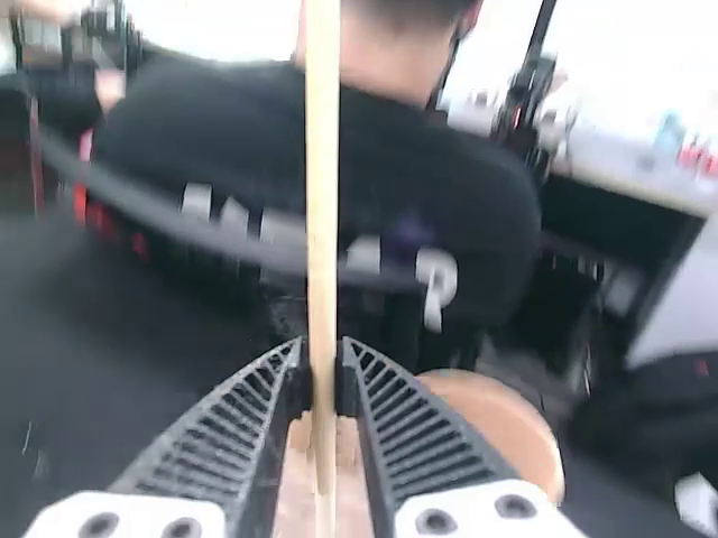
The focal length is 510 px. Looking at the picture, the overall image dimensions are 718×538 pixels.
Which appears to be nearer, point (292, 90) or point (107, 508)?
point (107, 508)

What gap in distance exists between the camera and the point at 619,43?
1.328 m

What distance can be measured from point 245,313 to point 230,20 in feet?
3.987

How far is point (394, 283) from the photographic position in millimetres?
477

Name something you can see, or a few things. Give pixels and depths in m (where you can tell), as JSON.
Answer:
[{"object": "cup", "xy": [505, 421], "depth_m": 0.249}, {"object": "chopstick", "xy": [323, 224]}]

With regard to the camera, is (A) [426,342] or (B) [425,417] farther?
(A) [426,342]

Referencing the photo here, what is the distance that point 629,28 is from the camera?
1302 millimetres

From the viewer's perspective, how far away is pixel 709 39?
121.4 centimetres

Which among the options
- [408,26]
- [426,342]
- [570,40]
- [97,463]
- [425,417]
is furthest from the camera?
[570,40]

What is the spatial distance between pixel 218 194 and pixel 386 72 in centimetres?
20.9

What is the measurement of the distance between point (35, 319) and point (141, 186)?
166 mm

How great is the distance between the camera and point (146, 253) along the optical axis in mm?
606

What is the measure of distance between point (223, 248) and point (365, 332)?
0.561 feet

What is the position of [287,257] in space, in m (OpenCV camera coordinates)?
(-0.061, -0.004, 0.480)

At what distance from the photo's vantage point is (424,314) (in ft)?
1.764

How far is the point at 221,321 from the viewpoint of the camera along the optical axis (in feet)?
1.730

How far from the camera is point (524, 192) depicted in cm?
53.7

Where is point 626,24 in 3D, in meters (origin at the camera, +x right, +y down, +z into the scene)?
(0.699, -0.608, 1.303)
